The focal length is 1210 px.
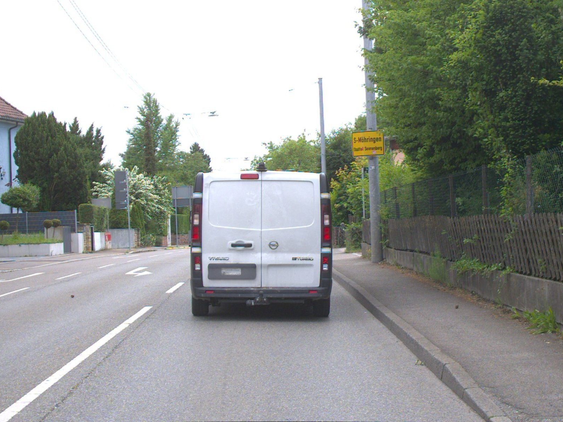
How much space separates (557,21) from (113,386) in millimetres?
7835

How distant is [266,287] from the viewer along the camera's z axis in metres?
14.9

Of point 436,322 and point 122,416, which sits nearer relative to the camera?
point 122,416

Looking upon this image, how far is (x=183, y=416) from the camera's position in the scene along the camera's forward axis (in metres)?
8.59

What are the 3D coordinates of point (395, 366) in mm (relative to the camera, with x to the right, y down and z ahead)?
(1077, 1466, 11408)

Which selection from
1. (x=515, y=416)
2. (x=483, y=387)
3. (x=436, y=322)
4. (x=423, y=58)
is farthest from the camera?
(x=423, y=58)

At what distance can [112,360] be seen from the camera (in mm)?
11555

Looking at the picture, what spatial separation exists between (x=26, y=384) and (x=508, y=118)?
781 centimetres

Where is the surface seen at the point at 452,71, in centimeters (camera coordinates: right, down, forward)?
(239, -194, 1683)

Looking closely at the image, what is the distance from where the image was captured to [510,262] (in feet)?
49.4

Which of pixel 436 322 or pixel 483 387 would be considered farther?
pixel 436 322

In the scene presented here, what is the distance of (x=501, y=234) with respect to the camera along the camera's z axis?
15.6 meters

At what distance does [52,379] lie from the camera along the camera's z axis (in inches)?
408

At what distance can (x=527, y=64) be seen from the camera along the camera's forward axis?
15045 millimetres

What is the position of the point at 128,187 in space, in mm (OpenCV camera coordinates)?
(-9981, -1482, 78441)

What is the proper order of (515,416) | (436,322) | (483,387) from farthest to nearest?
(436,322) > (483,387) > (515,416)

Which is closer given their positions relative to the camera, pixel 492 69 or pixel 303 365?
pixel 303 365

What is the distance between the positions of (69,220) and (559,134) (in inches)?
1626

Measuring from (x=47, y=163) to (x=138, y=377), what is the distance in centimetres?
5463

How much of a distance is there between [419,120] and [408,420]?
1269cm

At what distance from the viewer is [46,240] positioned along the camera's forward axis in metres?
52.9

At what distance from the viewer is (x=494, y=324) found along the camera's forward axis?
44.7 ft

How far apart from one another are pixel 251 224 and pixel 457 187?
849cm
